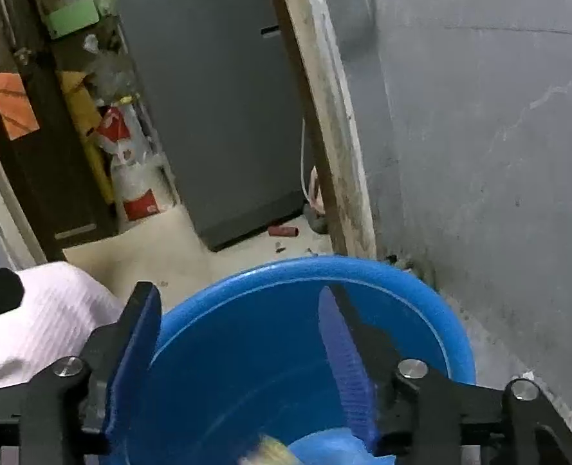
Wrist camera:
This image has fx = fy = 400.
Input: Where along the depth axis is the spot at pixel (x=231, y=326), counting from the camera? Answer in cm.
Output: 37.1 centimetres.
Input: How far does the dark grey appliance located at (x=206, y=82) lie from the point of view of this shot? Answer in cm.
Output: 100.8 centimetres.
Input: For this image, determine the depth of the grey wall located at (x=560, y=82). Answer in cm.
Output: 36.9 centimetres.
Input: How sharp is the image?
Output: Somewhat soft and grainy
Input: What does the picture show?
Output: A two-fingered gripper is held over a round blue tub, with a grey wall on the right and a tall dark grey appliance and plastic bags behind.
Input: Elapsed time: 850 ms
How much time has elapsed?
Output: 850 ms
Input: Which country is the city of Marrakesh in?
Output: Morocco
